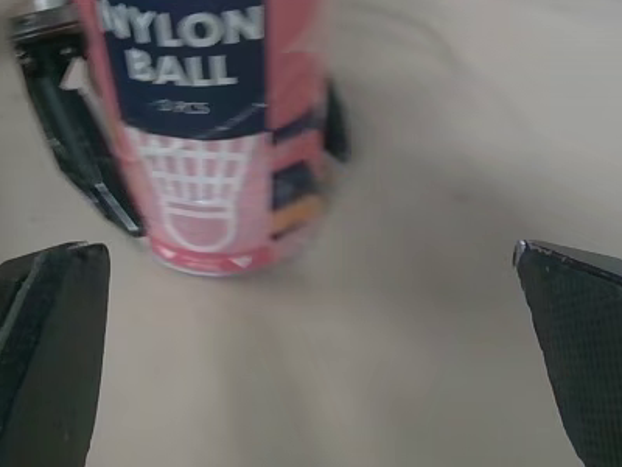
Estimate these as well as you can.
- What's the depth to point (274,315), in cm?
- Around 17.1 centimeters.
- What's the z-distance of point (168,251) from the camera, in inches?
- Looks like 7.0 inches.
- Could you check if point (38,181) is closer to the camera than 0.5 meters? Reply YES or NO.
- YES.
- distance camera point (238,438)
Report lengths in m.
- Looks like 0.146 meters.
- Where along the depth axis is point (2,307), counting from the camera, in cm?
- About 6.7 centimeters from the camera.
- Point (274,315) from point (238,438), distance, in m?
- Just about 0.037 meters.
